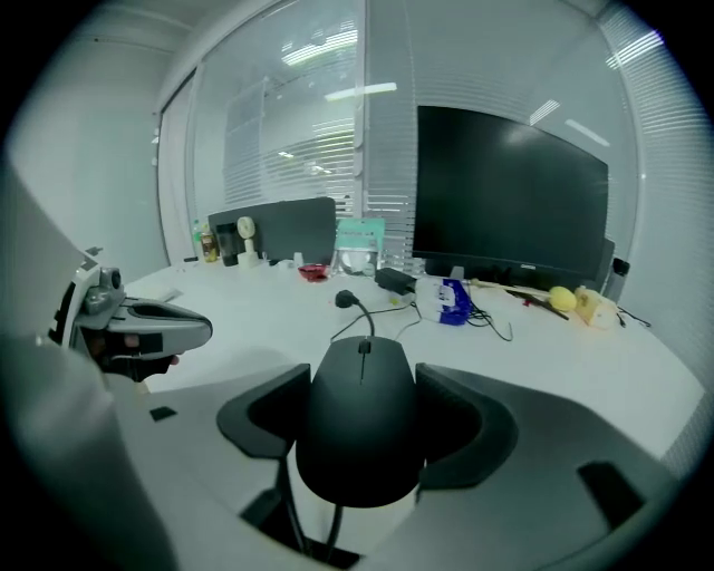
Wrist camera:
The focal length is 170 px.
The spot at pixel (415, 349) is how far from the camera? It's about 250 mm away.
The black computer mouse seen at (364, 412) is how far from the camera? It's about 65 mm away.
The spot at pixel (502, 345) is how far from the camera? It's about 240 mm away.
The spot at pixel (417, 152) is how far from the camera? It's about 306 mm away.
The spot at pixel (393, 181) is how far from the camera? It's about 485 mm away.
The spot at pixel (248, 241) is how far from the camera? It's about 621 mm away.
